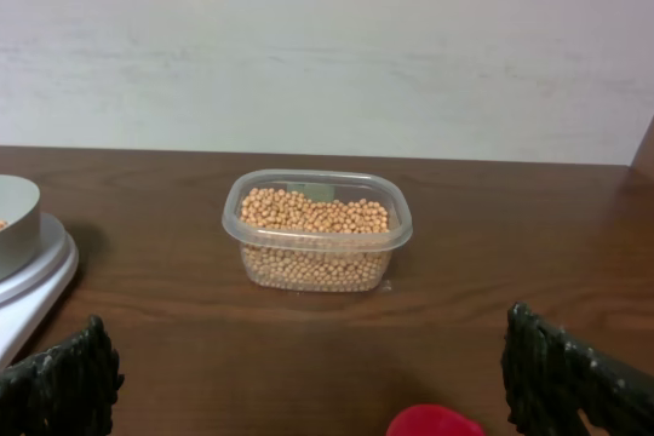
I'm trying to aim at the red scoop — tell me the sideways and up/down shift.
Slide 7.1 cm to the right and 12.3 cm down.

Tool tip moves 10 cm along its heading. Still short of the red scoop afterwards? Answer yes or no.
No.

